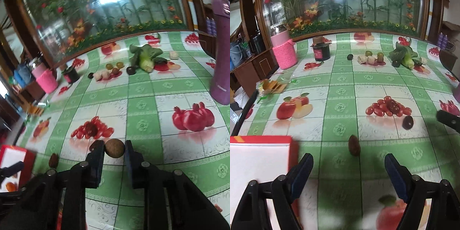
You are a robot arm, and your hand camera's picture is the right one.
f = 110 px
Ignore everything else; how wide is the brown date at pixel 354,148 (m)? 0.017 m
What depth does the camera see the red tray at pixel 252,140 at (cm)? 14.7 cm
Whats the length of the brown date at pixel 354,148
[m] 0.033 m
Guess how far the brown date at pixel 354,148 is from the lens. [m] 0.163 m
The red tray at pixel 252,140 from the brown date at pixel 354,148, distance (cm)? 18.0 cm
